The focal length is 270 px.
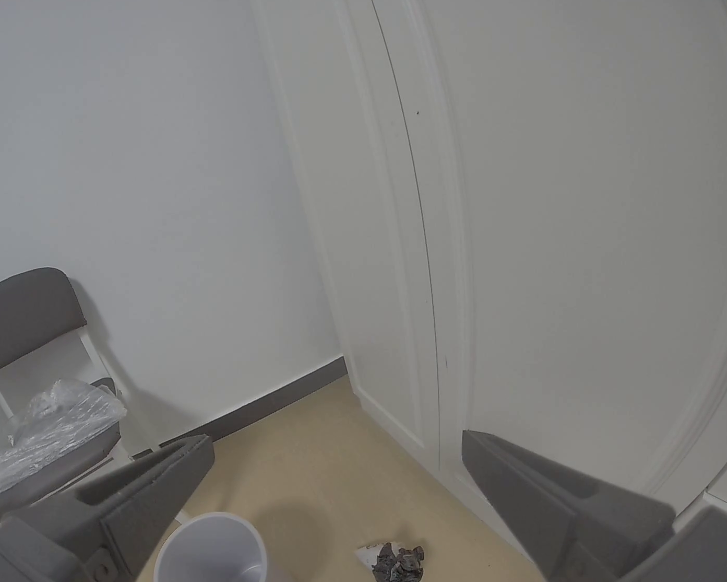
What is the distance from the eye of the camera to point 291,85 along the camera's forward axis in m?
0.469

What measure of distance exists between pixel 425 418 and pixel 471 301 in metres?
0.321

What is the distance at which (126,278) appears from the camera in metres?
0.594

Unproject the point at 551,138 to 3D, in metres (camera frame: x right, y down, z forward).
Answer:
(0.159, -0.127, 0.185)

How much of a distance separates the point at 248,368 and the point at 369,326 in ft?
1.741

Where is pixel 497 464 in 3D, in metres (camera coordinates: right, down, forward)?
(0.042, 0.052, 0.069)

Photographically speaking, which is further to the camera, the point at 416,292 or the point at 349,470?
the point at 349,470

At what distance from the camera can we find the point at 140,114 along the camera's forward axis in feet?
1.706

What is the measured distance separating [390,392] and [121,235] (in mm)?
847

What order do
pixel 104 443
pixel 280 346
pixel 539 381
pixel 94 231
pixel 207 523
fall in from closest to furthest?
pixel 539 381 → pixel 104 443 → pixel 207 523 → pixel 94 231 → pixel 280 346

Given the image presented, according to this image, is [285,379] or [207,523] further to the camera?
[285,379]

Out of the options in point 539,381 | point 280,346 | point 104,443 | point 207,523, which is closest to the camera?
point 539,381

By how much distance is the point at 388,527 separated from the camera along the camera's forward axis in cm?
51.1

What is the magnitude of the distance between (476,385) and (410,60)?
16.77 inches

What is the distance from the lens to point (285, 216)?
838 millimetres

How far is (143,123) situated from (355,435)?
1.148 meters

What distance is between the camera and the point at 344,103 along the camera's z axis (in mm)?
373

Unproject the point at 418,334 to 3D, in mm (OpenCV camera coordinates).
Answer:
(93, 72, 449)

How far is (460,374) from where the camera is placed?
39.2 cm

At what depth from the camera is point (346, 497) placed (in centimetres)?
60.3

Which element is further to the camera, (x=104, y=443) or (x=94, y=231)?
(x=94, y=231)

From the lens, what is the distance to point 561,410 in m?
0.258

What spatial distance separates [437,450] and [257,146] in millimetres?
961
